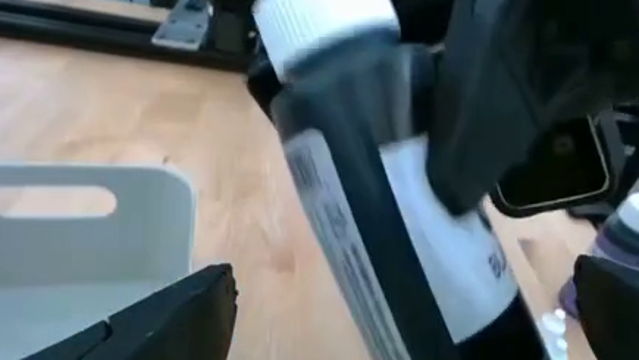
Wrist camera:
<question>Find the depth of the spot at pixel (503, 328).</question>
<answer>I'd estimate 0.087 m.</answer>
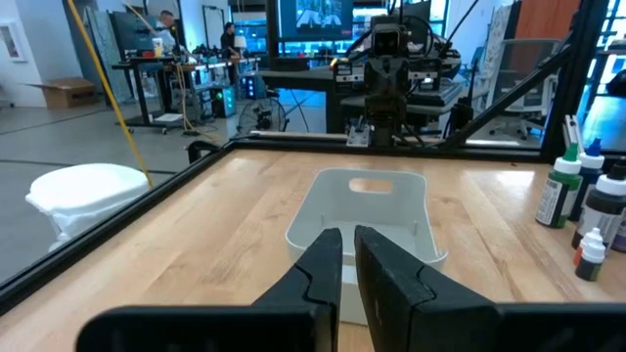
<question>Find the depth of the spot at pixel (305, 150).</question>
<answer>I'd estimate 0.772 m.</answer>
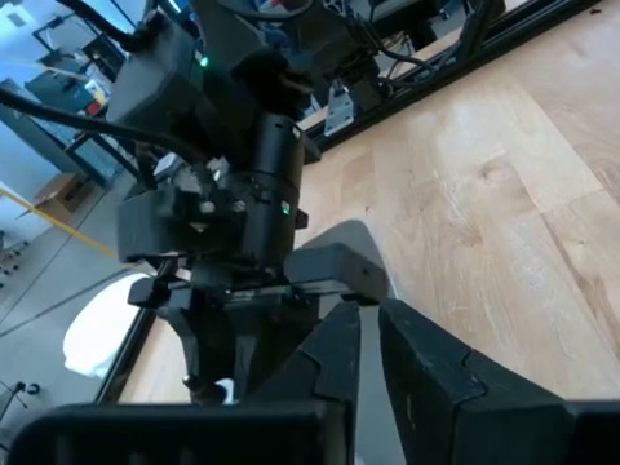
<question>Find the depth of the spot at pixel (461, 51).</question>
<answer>I'd estimate 0.545 m.</answer>
